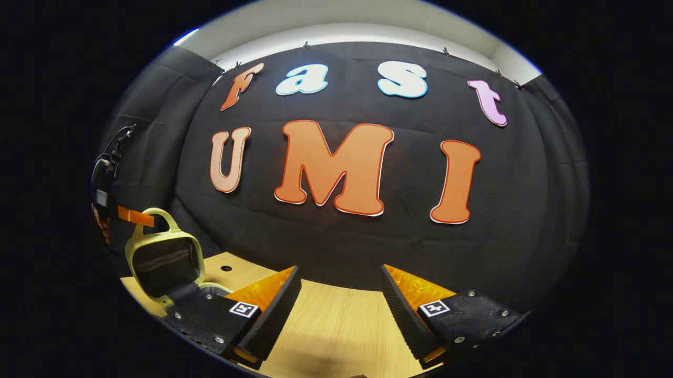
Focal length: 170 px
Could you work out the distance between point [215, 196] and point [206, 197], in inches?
3.0 in
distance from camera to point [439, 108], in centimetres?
41.9 cm
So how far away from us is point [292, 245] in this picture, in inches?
21.6 in
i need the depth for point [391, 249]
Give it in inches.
19.1 in
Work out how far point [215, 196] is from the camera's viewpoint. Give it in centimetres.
58.8 cm
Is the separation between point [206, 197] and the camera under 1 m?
Yes
